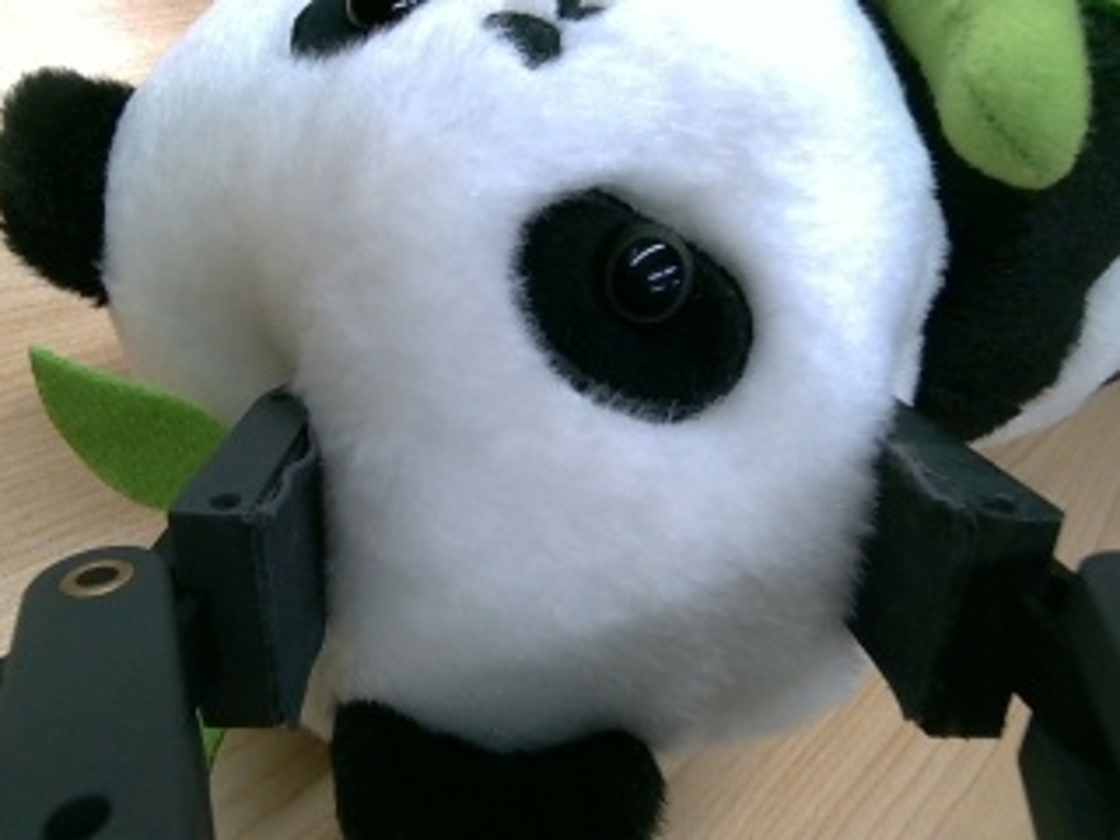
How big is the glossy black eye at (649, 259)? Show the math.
Real span ~ 1.1 cm
Edges: (649, 225), (649, 323)
Span in the image = 323 - 225 = 98 px
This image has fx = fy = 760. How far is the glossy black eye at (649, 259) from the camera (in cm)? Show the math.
Depth = focal length * real span / span in the image = 760 * 1.1 / 98 = 8.5 cm
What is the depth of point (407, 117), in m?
0.084
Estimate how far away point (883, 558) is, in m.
0.077
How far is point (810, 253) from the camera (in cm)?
8.3
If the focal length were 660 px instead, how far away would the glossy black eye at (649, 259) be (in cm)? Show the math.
Depth = focal length * real span / span in the image = 660 * 1.1 / 98 = 7.4 cm
